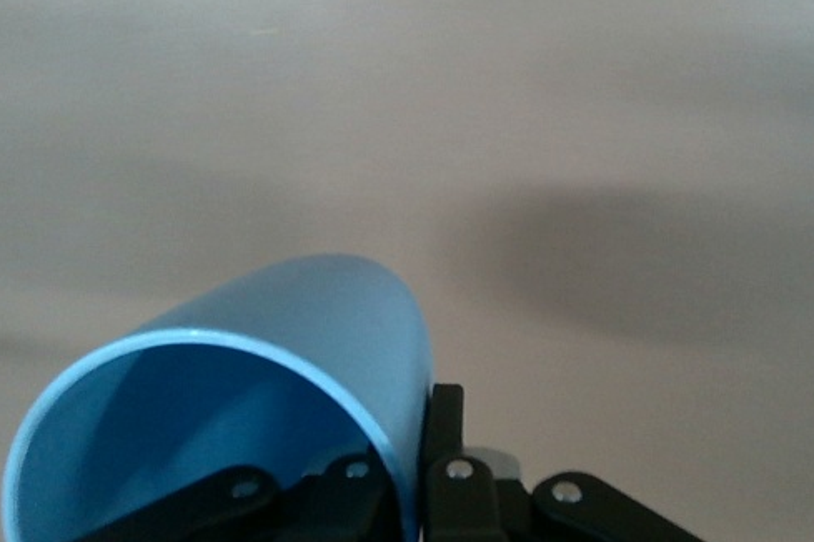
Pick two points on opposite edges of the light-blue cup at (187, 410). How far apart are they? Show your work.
Physical span ≈ 7.5 cm
Edge pixels: (37, 400), (422, 427)
Span in pixels = sqrt((422 - 37)^2 + (427 - 400)^2) = 386 px
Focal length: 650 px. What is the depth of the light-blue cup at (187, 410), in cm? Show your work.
Distance from the camera = focal length * physical span / span in pixels = 650 * 7.5 / 386 = 12.6 cm
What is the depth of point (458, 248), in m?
0.335
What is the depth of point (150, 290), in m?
0.358
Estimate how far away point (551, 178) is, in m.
0.321
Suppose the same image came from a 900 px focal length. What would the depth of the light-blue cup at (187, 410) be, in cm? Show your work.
Distance from the camera = focal length * physical span / span in pixels = 900 * 7.5 / 386 = 17.5 cm
